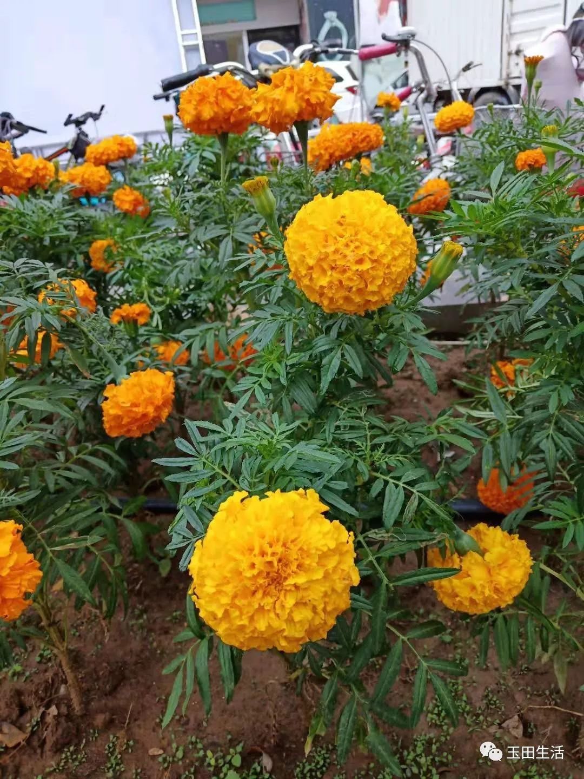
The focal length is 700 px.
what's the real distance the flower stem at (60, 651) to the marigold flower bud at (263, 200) 14.9in
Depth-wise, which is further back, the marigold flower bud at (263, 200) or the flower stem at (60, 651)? the flower stem
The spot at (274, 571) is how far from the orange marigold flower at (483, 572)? 7.1in
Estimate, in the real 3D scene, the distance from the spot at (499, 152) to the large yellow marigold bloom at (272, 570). 22.1in
